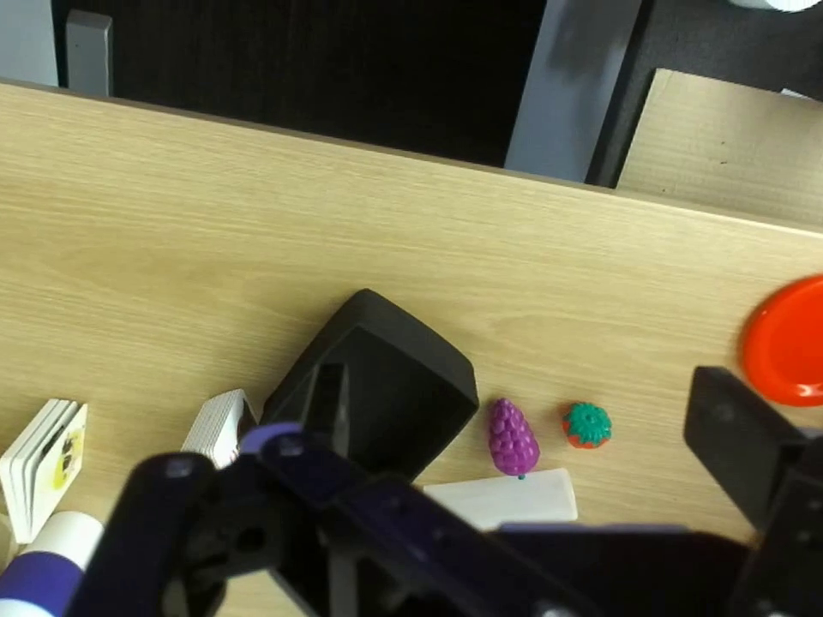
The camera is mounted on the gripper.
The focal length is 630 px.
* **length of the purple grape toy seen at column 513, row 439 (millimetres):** 76
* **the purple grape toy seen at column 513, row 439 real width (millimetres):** 44
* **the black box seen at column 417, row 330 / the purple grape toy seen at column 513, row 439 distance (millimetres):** 142
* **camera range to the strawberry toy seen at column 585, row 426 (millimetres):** 582
